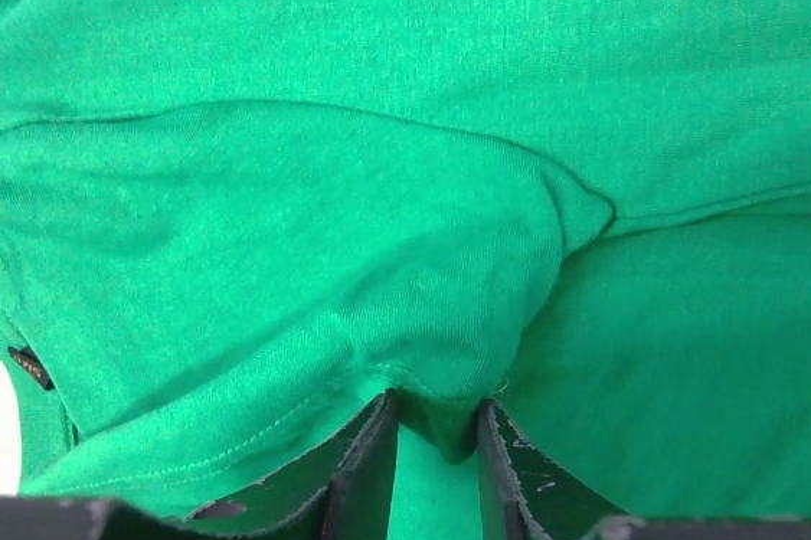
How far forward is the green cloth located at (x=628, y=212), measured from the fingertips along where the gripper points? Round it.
2 cm
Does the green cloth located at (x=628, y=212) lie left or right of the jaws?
right
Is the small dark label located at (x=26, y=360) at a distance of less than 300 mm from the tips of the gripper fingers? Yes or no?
yes
